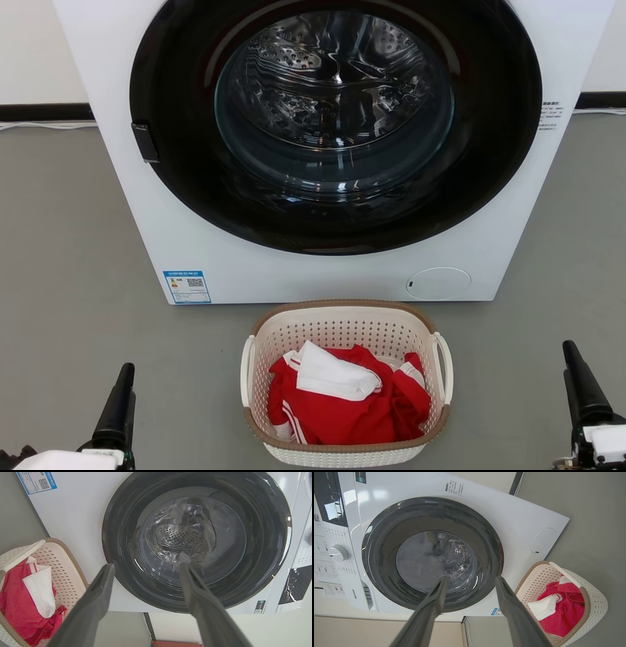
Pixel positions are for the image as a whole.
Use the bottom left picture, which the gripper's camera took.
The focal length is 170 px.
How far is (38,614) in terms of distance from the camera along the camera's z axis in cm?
41.3

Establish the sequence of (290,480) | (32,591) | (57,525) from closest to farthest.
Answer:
(290,480), (32,591), (57,525)

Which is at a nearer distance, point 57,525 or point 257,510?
point 257,510

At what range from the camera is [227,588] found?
1.702 ft

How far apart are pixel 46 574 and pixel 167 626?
1.261m

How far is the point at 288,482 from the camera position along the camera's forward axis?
0.334 m

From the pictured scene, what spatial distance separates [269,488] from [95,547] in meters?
0.488

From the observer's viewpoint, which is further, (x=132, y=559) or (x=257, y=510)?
(x=132, y=559)

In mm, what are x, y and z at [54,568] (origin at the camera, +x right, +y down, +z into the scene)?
(-316, 29, 497)

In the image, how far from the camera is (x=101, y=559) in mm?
558

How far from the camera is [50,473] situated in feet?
1.327

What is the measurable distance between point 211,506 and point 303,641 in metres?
1.636

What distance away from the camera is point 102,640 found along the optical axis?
2.935 feet

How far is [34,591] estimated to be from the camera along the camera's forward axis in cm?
40.5

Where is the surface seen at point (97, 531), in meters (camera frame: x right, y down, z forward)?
(-0.183, -0.086, 0.493)

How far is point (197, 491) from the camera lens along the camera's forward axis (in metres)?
0.384

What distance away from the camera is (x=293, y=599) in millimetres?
557

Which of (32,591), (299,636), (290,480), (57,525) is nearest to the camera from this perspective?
(290,480)

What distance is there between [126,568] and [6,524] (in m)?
0.357

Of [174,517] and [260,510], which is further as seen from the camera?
[174,517]

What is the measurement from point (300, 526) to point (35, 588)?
2.159 feet

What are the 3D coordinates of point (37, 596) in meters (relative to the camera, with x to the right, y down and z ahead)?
(-0.303, 0.096, 0.412)

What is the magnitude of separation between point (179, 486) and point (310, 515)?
0.986ft
